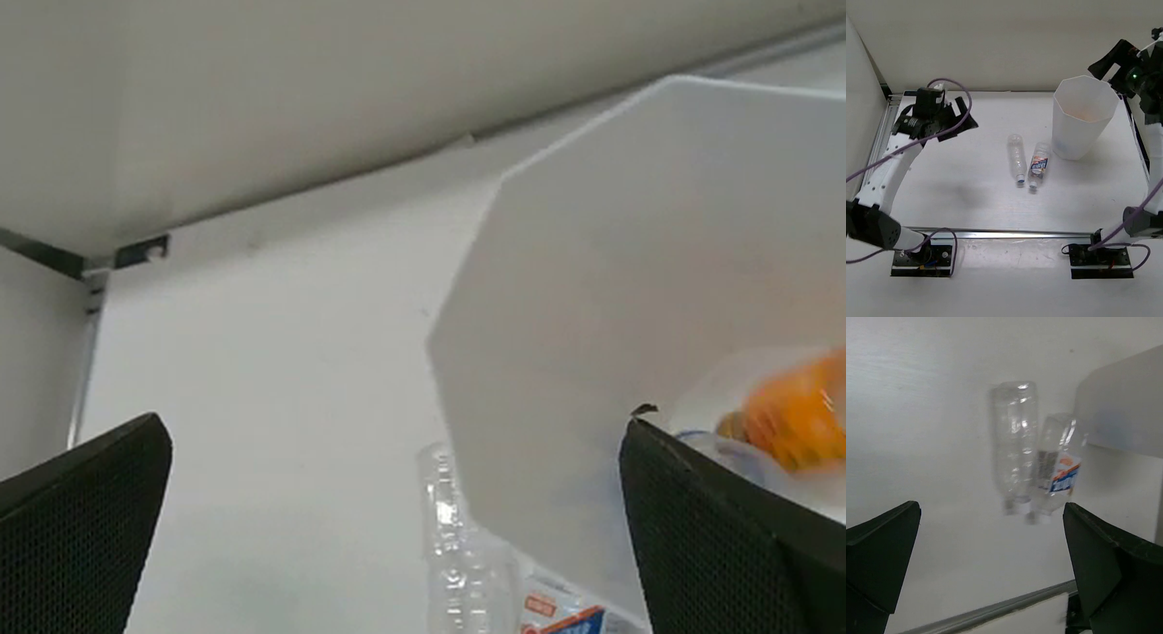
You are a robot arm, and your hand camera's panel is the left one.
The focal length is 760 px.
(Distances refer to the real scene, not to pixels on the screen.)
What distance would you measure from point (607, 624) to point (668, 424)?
151mm

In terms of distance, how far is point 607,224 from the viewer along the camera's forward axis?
15.06 inches

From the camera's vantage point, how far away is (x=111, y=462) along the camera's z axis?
0.403 feet

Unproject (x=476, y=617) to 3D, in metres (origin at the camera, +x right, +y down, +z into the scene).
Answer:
(0.043, 0.238, 0.590)

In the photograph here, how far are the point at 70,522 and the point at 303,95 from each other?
0.649 metres

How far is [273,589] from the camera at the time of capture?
711 millimetres

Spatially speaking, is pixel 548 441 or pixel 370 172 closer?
pixel 548 441

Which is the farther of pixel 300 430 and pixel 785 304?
pixel 300 430

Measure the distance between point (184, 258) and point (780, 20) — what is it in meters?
0.693

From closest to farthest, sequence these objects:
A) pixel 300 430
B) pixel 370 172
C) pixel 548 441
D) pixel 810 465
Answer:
pixel 548 441, pixel 810 465, pixel 300 430, pixel 370 172

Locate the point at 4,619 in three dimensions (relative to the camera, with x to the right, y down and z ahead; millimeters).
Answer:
(-52, 37, 92)

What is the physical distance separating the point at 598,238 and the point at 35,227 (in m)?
0.835

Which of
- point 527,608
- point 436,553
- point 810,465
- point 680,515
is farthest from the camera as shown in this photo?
point 436,553

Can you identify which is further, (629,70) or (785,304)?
(629,70)

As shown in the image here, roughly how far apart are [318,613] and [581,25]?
554 millimetres

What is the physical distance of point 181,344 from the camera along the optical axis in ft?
2.943

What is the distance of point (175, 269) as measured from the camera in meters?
0.950

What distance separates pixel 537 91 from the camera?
700 millimetres

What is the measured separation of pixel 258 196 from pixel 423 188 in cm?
22.7

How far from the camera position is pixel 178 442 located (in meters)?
0.846

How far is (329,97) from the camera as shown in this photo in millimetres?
712

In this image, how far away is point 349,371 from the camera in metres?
0.746

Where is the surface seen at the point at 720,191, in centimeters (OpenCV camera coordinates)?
(14.4, -6.1, 36.7)
